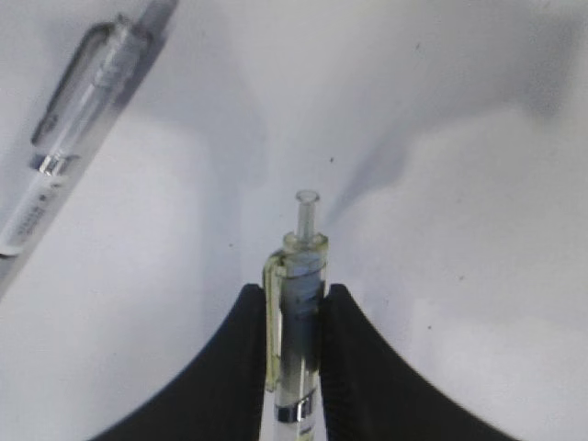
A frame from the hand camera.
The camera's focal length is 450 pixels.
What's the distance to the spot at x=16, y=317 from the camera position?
6.5 inches

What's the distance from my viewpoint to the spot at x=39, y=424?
7.3 inches

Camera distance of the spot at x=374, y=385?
2.9 inches

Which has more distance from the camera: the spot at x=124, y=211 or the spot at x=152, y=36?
the spot at x=124, y=211

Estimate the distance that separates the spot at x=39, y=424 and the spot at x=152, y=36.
6.4 inches

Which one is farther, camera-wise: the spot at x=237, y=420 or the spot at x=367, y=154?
the spot at x=367, y=154

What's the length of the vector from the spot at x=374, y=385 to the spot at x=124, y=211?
4.2 inches

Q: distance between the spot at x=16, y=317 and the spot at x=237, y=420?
5.5 inches

